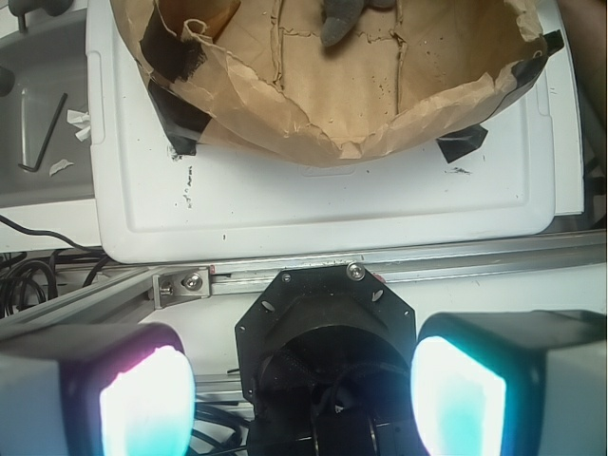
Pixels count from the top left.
* **point (420, 154) depth from viewpoint:** 283 mm
